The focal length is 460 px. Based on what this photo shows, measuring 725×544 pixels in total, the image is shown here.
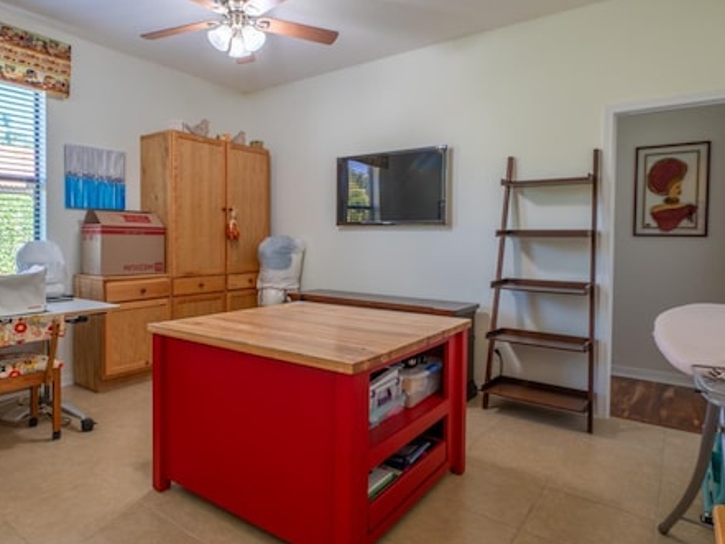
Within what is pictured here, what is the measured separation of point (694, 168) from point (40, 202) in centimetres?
517

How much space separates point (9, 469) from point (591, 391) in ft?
10.8

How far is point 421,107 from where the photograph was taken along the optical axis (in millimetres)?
3820

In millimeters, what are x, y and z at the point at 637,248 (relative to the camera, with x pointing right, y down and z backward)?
(2342, -219, -4358)

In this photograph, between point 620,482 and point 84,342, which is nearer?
point 620,482

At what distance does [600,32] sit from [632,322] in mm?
2475

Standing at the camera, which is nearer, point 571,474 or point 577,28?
point 571,474

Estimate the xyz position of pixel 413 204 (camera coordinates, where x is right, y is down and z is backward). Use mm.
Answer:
(395, -563, -3858)

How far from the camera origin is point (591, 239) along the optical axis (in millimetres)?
3216

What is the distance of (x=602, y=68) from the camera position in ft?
10.5

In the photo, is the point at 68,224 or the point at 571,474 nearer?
the point at 571,474

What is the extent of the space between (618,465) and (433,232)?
6.32 feet

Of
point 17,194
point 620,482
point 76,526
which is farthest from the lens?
point 17,194

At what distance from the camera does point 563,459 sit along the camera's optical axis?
107 inches

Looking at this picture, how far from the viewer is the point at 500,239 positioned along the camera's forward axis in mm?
3494

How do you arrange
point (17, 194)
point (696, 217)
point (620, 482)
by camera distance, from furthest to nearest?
point (696, 217)
point (17, 194)
point (620, 482)

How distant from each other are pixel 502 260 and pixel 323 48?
2176 millimetres

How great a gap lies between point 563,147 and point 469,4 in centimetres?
116

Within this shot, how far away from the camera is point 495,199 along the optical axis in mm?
3587

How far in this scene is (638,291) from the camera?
436cm

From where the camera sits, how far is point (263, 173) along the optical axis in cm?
456

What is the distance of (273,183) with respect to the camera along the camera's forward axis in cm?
470

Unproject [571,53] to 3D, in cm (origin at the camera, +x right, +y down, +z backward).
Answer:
(139, -149, -326)
